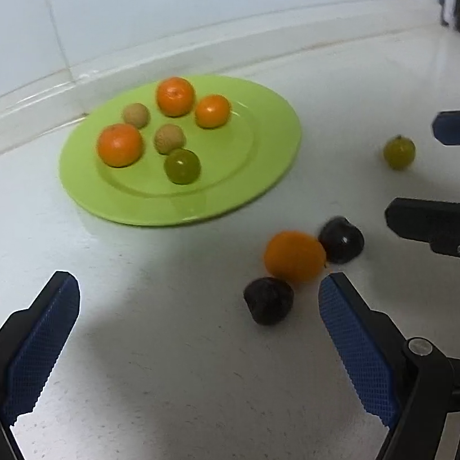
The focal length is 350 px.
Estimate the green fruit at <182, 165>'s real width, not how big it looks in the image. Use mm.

That'd be about 28 mm.

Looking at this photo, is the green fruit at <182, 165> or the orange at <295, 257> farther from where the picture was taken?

The farther one is the green fruit.

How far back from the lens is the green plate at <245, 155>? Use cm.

Depth: 29.4 cm.

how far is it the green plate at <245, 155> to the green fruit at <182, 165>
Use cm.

About 6.1 cm apart.

